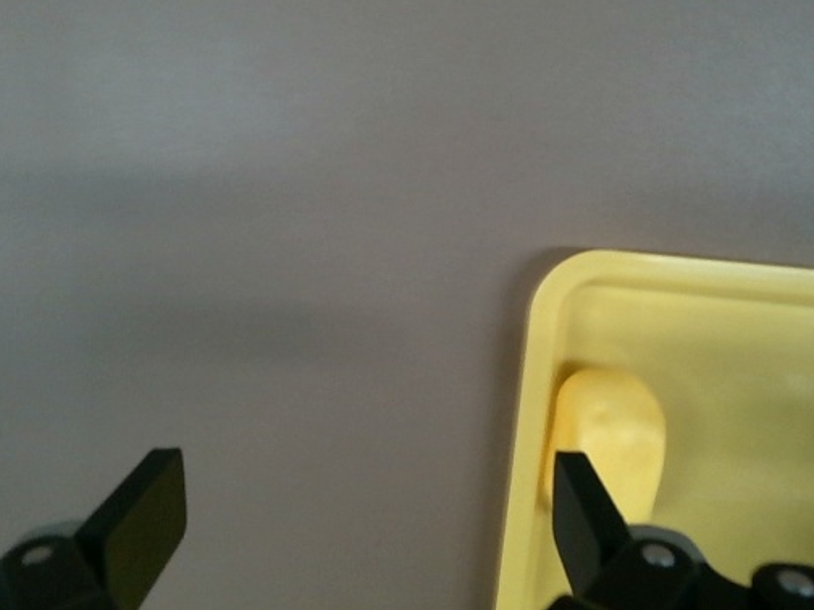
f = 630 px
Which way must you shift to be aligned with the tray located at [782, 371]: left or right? I'd say right.
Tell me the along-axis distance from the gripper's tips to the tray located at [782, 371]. 16.5 centimeters along the approach axis.
